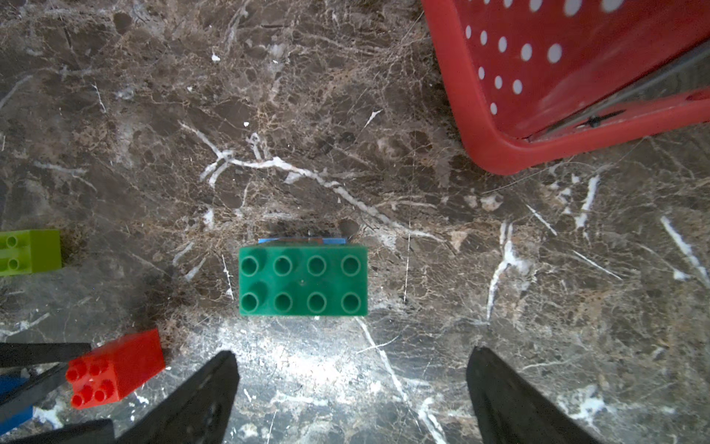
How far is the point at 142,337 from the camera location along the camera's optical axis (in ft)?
0.630

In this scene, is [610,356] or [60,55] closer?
[610,356]

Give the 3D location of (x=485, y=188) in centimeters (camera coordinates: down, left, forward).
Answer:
(-2.3, -10.2, 19.3)

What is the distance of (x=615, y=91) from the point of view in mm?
95

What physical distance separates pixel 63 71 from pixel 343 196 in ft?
0.850

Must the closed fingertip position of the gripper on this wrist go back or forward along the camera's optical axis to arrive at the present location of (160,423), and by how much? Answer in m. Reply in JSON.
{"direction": "back", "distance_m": 0.036}

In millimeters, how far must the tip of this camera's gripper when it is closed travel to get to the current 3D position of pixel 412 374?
126

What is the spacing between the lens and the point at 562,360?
190mm

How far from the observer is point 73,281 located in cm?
21.0

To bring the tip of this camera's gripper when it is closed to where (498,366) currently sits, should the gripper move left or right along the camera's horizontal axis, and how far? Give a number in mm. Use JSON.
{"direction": "right", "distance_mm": 48}

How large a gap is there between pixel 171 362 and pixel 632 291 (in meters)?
0.367

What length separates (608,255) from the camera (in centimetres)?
18.8

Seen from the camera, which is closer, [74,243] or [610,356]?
[610,356]

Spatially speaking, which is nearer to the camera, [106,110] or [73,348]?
[73,348]

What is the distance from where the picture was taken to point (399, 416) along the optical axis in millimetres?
196

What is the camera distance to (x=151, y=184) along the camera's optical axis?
207mm

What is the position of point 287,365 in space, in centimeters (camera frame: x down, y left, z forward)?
(10.9, 5.4, 20.1)

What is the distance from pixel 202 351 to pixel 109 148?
177 mm

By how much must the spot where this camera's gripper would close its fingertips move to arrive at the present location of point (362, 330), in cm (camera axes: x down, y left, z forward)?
(3.1, -0.7, 10.2)

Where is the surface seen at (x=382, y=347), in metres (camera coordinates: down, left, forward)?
(0.093, -0.023, 0.197)

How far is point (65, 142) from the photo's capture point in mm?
210

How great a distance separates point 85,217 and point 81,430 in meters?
0.160

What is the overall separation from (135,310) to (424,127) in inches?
10.84

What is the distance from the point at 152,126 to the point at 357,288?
217 mm

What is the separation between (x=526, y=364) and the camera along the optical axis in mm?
191
